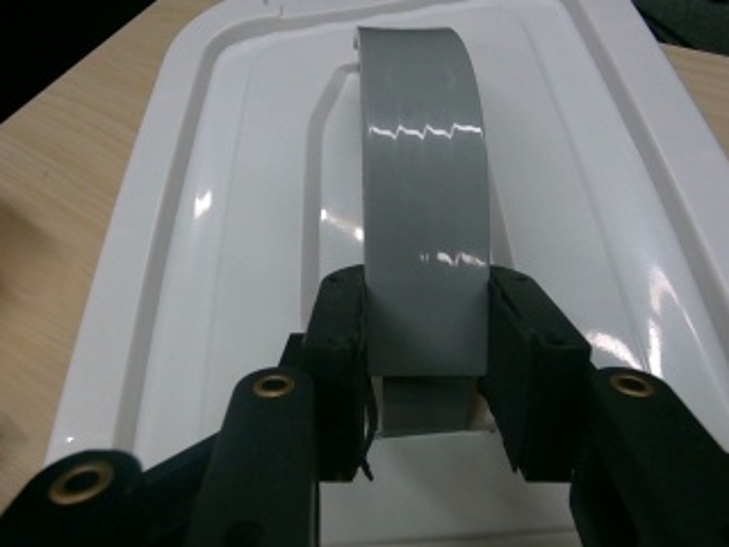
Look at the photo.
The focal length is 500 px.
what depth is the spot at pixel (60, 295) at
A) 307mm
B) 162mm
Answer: A)
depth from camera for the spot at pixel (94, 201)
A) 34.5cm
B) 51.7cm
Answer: A)
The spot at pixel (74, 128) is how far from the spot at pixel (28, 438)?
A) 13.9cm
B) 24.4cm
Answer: B)
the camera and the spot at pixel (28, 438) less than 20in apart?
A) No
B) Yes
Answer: B)
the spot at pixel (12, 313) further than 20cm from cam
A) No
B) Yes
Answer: B)
